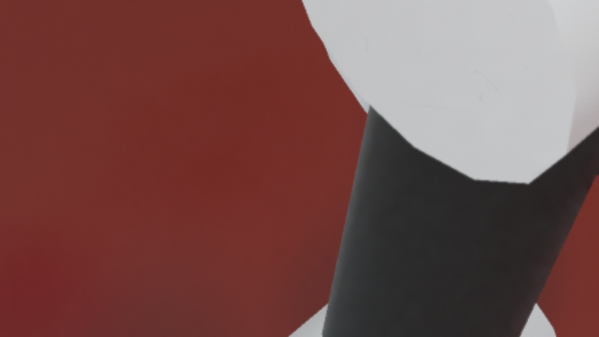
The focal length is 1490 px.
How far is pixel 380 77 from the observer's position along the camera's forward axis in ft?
1.309

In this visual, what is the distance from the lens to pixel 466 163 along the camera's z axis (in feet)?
1.283

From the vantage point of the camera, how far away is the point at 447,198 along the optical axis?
0.448 meters

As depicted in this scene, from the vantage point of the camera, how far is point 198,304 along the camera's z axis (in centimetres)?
88.4

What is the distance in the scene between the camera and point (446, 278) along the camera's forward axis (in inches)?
19.22

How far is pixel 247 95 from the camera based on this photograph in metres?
1.019

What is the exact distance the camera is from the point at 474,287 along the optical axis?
1.608ft
